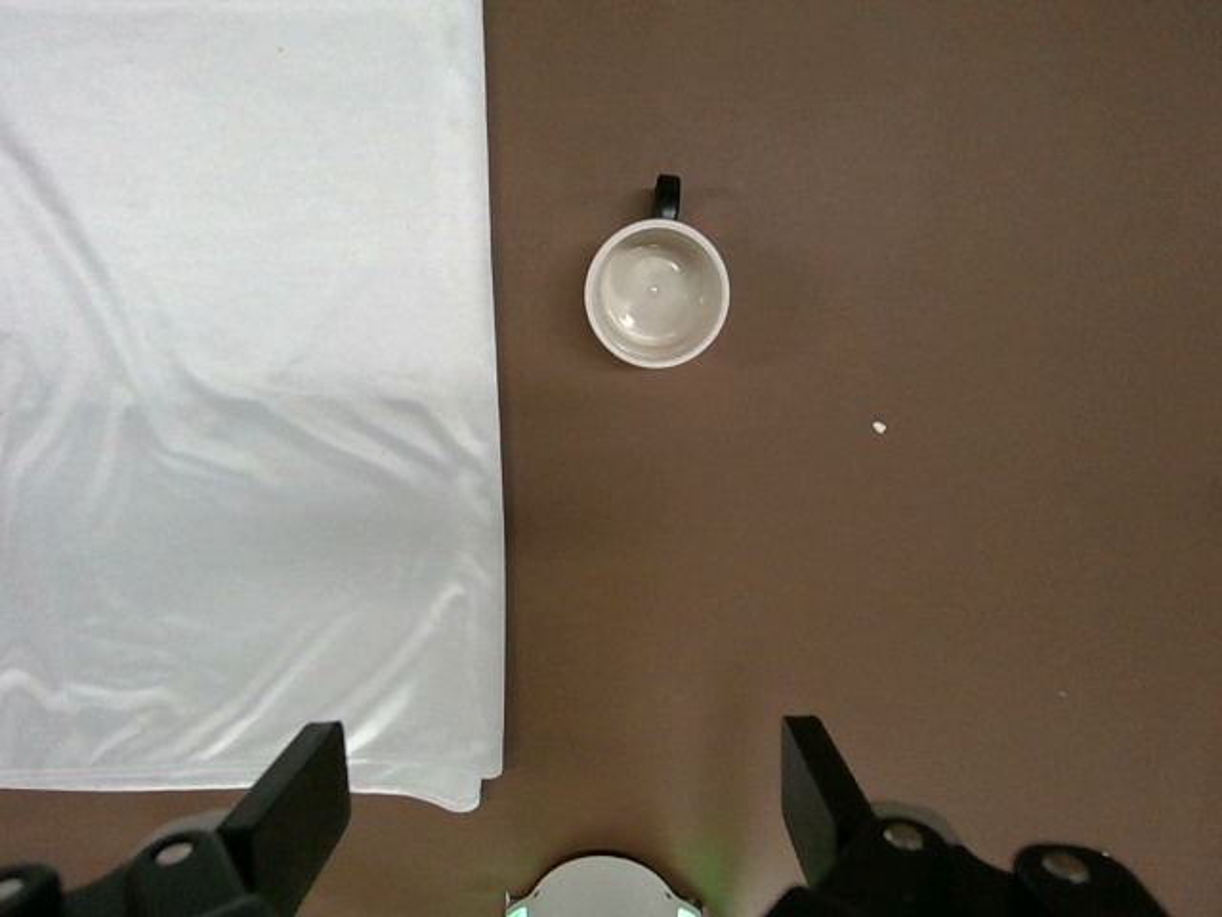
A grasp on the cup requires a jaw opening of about 99 mm.
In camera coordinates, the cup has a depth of 560 mm.
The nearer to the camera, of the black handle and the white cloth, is the black handle.
